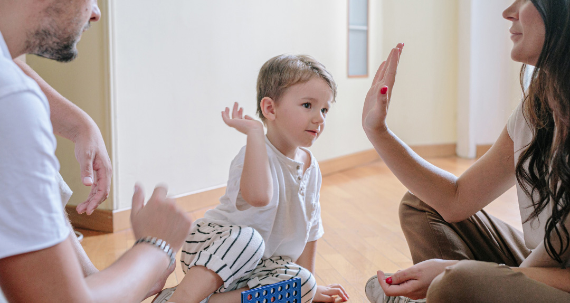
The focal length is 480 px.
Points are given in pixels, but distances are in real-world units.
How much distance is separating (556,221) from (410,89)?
3.48 metres

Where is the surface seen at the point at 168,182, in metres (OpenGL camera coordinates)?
(-0.57, -0.15, -2.35)

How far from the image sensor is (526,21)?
92cm

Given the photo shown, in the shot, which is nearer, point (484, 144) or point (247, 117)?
point (247, 117)

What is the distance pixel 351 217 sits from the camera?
2381mm

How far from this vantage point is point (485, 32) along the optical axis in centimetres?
407

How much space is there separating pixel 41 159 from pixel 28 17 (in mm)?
221

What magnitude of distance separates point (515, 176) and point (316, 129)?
1.69ft

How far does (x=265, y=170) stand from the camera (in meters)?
1.17

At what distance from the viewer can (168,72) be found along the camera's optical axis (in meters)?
2.29

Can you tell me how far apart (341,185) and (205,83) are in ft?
3.80

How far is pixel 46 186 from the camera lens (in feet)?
1.71

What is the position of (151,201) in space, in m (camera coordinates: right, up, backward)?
(-0.20, -0.07, -0.71)

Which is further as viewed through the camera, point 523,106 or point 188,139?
point 188,139

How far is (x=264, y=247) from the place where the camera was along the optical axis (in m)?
1.22

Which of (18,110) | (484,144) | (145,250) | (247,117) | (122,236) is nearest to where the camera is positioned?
(18,110)

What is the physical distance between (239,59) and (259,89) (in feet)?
4.18

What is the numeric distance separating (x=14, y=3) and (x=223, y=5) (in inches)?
79.6

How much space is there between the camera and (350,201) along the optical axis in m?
2.71

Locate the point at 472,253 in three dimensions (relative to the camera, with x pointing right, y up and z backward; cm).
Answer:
(45, -24, -115)

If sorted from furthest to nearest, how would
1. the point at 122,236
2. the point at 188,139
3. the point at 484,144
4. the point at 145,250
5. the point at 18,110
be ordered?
the point at 484,144, the point at 188,139, the point at 122,236, the point at 145,250, the point at 18,110

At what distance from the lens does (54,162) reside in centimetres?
54

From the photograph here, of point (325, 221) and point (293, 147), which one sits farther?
point (325, 221)
